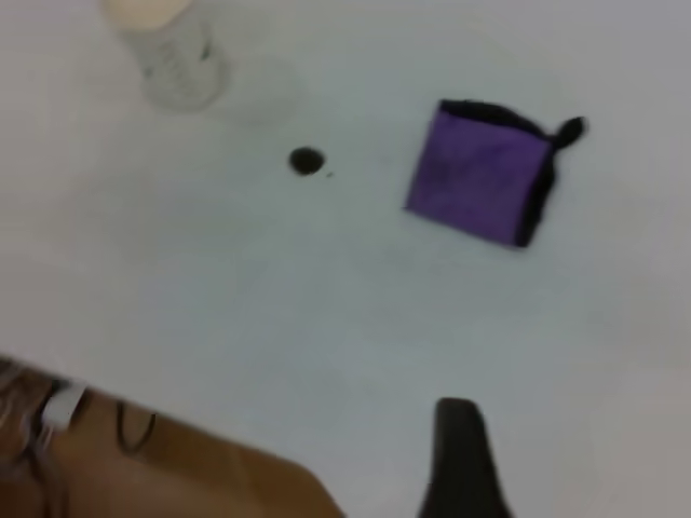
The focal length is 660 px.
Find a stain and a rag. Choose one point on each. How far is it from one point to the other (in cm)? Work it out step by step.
Stain: at (306, 161), depth ≈ 59.5 cm
Rag: at (484, 185), depth ≈ 55.8 cm
Difference across the image ≈ 15.5 cm
Depth difference = 59.5 - 55.8 = 3.7 cm
Total distance = √(difference across the image² + depth difference²) = √(15.5² + 3.7²) = 15.9 cm
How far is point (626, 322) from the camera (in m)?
0.505
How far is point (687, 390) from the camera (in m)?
0.480
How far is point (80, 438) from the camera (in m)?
1.176
